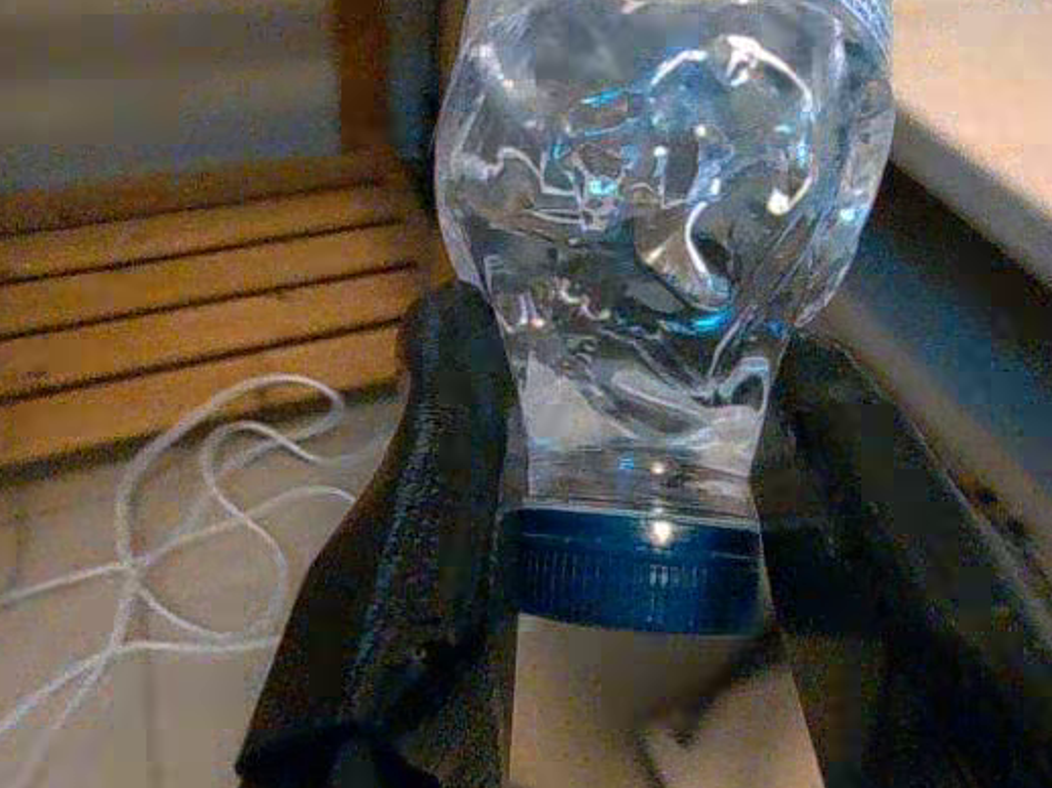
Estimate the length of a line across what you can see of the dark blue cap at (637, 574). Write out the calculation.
Real size ≈ 1.1 cm
Edge pixels: (633, 628), (643, 516)
Size in the image = sqrt((643 - 633)^2 + (628 - 516)^2) = 112 px
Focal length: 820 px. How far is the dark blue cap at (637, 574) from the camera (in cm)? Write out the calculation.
Depth = focal length * real size / size in the image = 820 * 1.1 / 112 = 8.1 cm
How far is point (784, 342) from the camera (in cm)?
9.5
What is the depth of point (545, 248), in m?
0.093
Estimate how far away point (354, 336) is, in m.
0.882
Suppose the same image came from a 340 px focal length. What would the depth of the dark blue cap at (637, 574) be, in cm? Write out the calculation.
Depth = focal length * real size / size in the image = 340 * 1.1 / 112 = 3.3 cm
